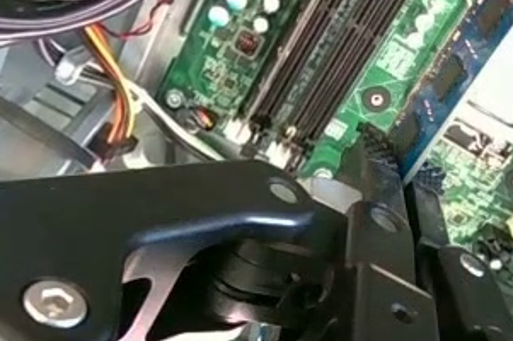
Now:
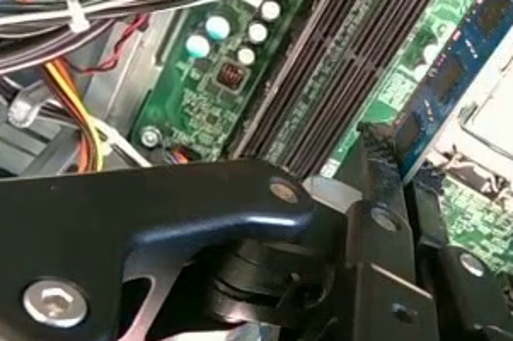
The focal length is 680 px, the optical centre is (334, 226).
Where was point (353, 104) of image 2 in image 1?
[354, 69]
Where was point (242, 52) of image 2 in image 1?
[257, 21]
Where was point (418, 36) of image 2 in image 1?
[411, 8]
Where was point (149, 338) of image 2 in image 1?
on the gripper
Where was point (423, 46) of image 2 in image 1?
[415, 17]
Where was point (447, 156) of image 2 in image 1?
hidden
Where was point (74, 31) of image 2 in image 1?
out of view
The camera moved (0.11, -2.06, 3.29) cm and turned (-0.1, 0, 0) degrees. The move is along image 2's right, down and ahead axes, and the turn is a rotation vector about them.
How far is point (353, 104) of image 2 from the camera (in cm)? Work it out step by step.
In image 1: (354, 69)
Lens distortion: small
With the camera's turn undone = (354, 69) rotated by (0.1, 0, 0) degrees = (354, 68)
Disparity in y = 68 - 104 = -36 px
Pixels from centre = 68 - 226 = -158 px
Depth = (focal length * move down - pixels from centre * move ahead) / disparity = (680 * (-2.06) - (-158) * 3.29) / (-36) = (-1400.8 - (-519.82)) / (-36) = -880.98 / (-36) = 24.5 cm
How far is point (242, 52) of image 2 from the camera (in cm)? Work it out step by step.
In image 1: (257, 21)
Lens distortion: small
With the camera's turn undone = (257, 21) rotated by (0.1, 0, 0) degrees = (257, 20)
Disparity in y = 20 - 52 = -32 px
Pixels from centre = 20 - 226 = -206 px
Depth = (focal length * move down - pixels from centre * move ahead) / disparity = (680 * (-2.06) - (-206) * 3.29) / (-32) = (-1400.8 - (-677.74)) / (-32) = -723.06 / (-32) = 22.6 cm
